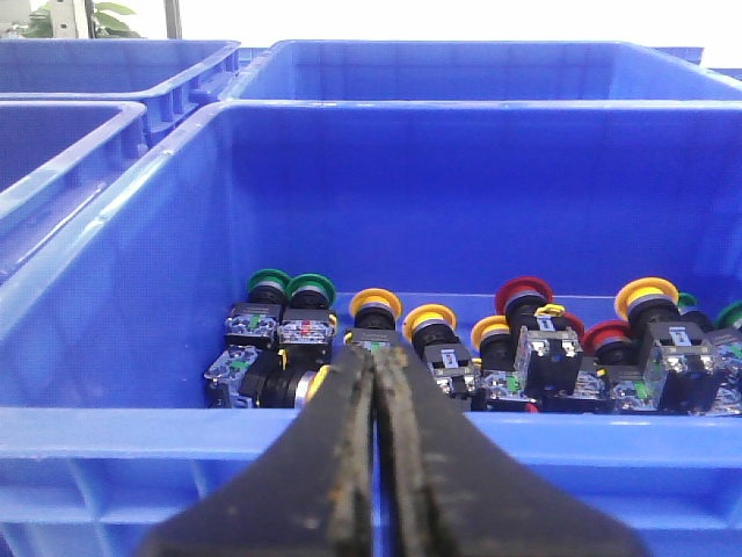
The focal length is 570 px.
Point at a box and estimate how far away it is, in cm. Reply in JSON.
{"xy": [310, 70], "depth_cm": 68.4}
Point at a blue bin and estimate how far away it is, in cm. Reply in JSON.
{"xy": [191, 78], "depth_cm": 50.3}
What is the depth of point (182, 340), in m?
0.316
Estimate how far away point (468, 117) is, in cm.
40.3
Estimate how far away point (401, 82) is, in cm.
69.2
